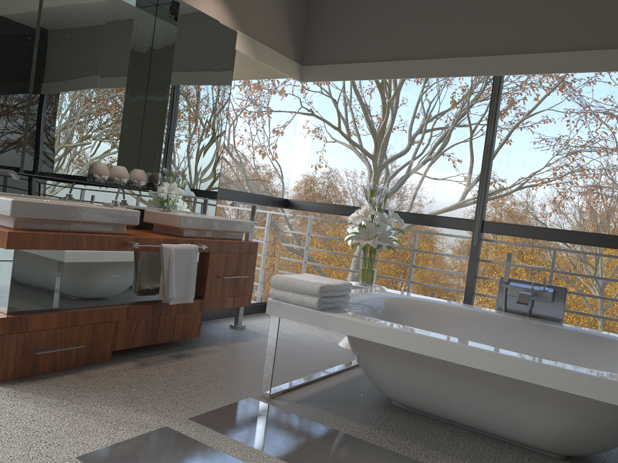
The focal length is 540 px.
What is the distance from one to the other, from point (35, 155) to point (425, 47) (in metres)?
3.03

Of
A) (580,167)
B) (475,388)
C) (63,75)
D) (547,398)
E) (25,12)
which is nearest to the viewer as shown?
(547,398)

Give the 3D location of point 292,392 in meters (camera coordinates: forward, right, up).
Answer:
(2.86, -0.09, -0.89)

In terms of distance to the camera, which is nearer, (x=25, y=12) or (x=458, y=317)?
(x=25, y=12)

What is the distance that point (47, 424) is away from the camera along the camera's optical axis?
212 centimetres

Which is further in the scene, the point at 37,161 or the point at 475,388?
the point at 37,161

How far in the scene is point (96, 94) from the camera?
3226 mm

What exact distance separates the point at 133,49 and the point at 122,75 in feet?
0.69

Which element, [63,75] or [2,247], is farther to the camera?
[63,75]

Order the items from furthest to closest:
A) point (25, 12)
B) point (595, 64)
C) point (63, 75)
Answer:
point (595, 64) > point (63, 75) > point (25, 12)

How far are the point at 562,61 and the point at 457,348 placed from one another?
2.59 m

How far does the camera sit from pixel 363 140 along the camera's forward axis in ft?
23.3

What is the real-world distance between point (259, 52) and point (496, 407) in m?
3.31

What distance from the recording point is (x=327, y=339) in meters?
4.23

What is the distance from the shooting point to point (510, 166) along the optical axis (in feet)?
18.9

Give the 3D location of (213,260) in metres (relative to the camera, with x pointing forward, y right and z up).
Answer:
(3.60, -0.64, -0.23)

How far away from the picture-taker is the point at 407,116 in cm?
670

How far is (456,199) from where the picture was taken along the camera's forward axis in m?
6.06

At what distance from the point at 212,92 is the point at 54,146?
1.36 meters

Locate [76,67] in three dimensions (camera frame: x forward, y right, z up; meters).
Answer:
(3.10, -1.35, 0.92)

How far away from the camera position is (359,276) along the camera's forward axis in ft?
13.3

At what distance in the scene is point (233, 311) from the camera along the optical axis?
4600 mm

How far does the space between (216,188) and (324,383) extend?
6.04 ft
